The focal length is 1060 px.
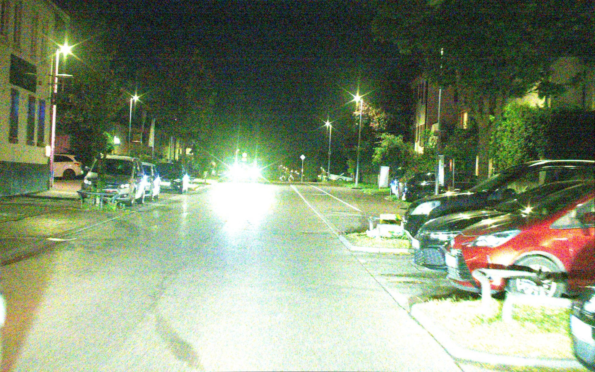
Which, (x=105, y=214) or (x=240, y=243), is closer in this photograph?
(x=240, y=243)

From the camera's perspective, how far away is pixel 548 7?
747 inches

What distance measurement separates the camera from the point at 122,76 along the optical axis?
3183 cm

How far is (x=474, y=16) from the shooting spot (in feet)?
63.6

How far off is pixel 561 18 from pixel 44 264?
35.1 feet

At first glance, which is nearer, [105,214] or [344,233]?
[344,233]

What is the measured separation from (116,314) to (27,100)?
2776cm

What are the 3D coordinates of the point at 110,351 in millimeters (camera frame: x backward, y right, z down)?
(-8687, -1511, 1377)

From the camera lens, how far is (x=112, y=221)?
26.3m

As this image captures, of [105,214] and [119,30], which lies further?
[119,30]

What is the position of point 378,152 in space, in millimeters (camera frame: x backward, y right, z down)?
(-79112, 6165, -2219)

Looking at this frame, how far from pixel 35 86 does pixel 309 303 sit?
93.4ft

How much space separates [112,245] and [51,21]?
2318 centimetres

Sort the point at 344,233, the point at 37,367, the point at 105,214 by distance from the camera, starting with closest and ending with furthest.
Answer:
the point at 37,367, the point at 344,233, the point at 105,214

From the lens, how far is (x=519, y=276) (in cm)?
1070

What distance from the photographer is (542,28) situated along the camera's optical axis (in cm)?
1885

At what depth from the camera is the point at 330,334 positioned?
9711 millimetres

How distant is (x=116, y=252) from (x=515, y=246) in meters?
8.49

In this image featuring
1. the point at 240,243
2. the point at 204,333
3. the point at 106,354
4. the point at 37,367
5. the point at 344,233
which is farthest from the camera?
the point at 344,233

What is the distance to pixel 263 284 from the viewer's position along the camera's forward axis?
13781mm

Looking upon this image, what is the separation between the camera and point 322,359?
28.0 ft

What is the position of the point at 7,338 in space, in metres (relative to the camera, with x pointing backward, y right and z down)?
(-6.52, -1.77, 0.96)

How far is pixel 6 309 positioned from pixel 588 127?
2897 centimetres
